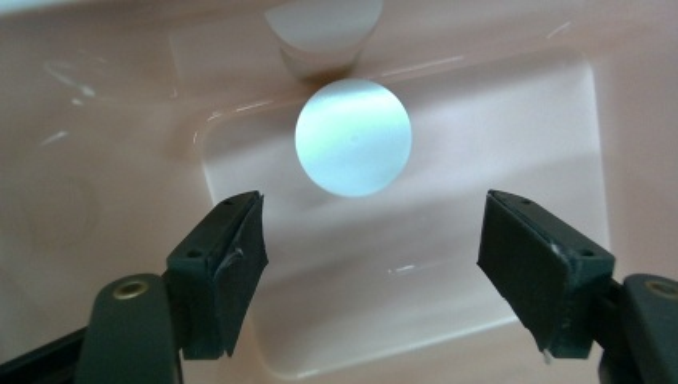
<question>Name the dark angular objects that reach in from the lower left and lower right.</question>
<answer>Gripper fingers</answer>
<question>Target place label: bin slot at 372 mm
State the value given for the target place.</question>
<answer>372 mm</answer>
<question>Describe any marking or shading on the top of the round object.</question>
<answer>Its pale top has a soft, brighter bluish-white band of light across it.</answer>
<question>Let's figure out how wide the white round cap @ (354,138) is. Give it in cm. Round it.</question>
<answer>4 cm.</answer>
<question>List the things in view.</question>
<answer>A round white object, a pale plastic-looking bin or tray, and two dark gripper fingers.</answer>
